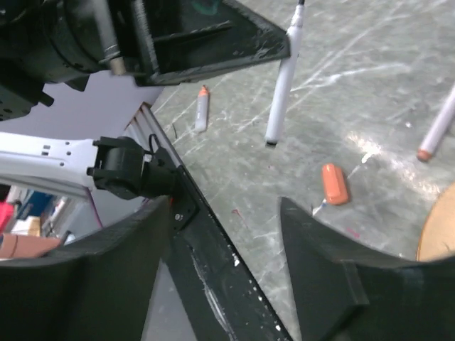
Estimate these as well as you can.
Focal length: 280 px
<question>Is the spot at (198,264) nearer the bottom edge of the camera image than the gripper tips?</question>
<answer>Yes.</answer>
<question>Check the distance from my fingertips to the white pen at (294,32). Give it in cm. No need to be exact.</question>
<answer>That's about 10cm.</answer>
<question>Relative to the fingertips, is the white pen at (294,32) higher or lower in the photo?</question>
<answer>In the photo, the white pen at (294,32) appears higher than the fingertips.</answer>
